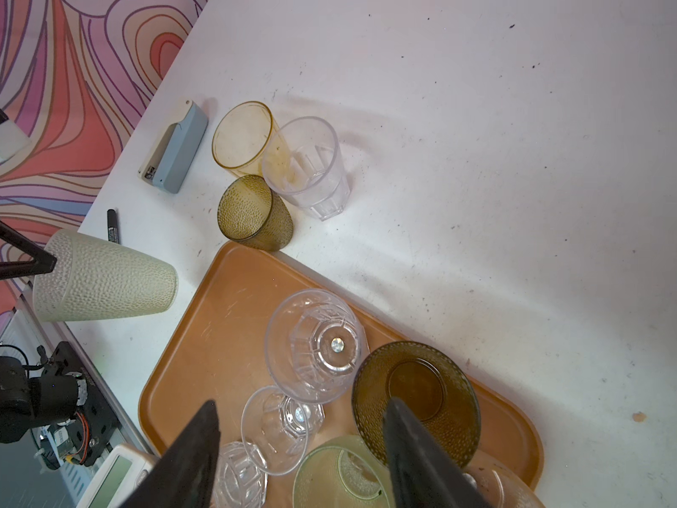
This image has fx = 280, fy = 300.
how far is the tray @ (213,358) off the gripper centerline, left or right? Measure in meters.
0.104m left

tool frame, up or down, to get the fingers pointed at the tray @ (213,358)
down

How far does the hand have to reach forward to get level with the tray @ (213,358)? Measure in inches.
8.2in

